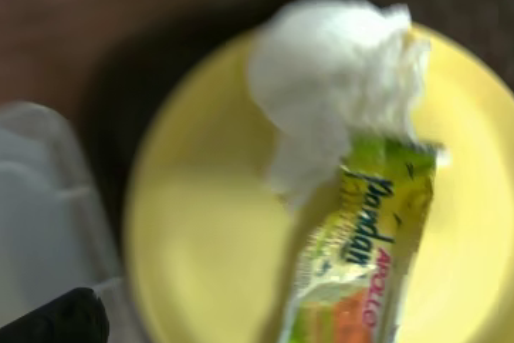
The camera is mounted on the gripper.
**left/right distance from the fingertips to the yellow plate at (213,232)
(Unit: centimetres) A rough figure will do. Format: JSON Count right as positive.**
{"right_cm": -5}

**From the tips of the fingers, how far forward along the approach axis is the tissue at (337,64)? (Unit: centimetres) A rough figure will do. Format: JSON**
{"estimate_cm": 12}

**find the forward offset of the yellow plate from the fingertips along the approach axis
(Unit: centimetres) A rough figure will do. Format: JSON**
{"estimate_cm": 10}

